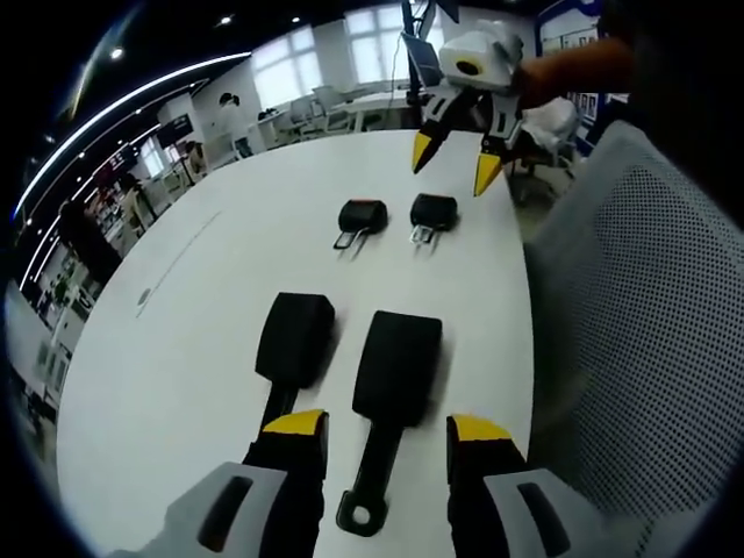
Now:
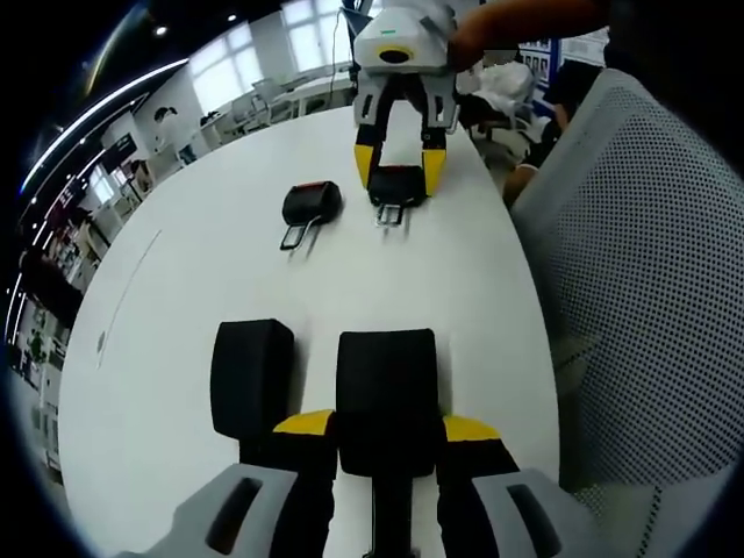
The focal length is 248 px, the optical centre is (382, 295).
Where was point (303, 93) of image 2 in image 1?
[362, 106]
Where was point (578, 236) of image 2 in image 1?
[575, 268]
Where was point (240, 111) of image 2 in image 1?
[298, 112]
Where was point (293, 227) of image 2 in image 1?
[345, 232]
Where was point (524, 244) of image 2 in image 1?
[533, 273]
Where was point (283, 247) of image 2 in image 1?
[335, 246]
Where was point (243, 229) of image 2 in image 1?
[301, 226]
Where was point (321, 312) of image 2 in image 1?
[359, 299]
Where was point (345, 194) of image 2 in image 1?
[391, 213]
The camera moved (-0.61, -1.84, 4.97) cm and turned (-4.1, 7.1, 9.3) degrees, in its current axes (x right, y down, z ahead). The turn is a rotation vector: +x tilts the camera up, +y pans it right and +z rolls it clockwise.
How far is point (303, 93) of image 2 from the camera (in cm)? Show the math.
In image 1: (362, 106)
Lens distortion: too large to triangulate
Depth ≈ 135.6 cm
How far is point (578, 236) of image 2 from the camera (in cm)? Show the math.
In image 1: (575, 268)
Lens distortion: too large to triangulate
Depth ≈ 14.7 cm
